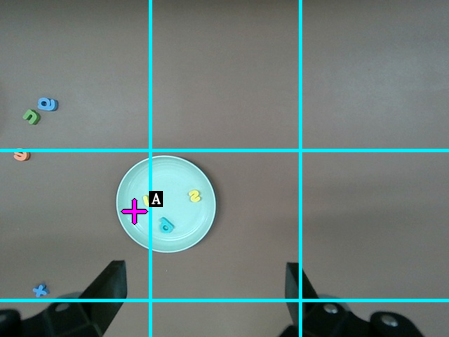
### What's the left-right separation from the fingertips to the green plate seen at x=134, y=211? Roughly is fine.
176 millimeters to the left

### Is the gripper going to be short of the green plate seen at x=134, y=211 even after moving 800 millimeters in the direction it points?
No

